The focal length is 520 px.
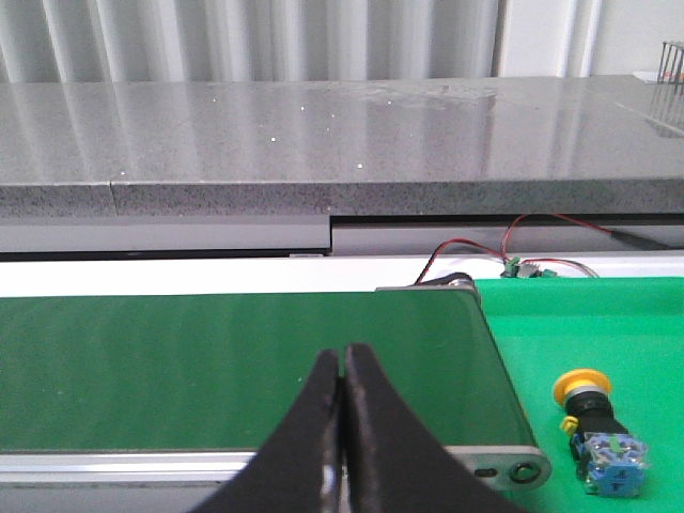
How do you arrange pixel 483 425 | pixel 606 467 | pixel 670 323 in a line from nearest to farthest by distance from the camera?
pixel 483 425 < pixel 606 467 < pixel 670 323

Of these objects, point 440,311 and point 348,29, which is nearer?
point 440,311

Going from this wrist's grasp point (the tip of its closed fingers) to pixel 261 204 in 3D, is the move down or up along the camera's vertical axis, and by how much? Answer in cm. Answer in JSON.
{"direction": "up", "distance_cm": 7.4}

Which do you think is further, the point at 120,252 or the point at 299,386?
the point at 120,252

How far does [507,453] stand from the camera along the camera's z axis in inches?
10.61

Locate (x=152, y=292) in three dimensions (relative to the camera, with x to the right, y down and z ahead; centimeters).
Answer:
(-19.3, 5.0, 54.6)

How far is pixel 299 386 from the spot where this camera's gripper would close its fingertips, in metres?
0.210

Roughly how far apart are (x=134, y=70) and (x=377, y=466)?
3.567 feet

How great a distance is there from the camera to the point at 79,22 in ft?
3.229

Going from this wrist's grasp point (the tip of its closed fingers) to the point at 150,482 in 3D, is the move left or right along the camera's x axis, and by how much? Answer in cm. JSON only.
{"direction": "left", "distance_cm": 10.3}

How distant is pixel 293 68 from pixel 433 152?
470 millimetres

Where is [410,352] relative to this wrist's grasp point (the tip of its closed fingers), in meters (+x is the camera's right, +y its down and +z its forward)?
(0.044, 0.038, 0.227)

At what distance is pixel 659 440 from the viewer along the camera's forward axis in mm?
361

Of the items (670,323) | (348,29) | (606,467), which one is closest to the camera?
(606,467)

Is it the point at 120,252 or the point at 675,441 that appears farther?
the point at 120,252

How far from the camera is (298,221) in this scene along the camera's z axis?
596 millimetres

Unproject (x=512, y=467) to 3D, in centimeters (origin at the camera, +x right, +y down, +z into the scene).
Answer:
(9.0, 11.5, 27.4)

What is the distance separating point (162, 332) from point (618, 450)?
300 mm

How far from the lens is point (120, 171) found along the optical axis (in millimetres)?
590

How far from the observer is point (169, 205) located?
56.3 cm

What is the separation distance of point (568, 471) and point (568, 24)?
3.012 ft

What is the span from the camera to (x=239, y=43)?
3.224ft

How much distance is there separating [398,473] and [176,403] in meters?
0.269

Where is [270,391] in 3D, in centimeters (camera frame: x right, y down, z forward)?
(-4.0, 8.8, 31.4)

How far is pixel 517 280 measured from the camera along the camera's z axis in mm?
492

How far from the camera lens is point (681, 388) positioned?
15.83 inches

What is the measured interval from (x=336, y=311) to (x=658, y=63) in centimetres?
101.5
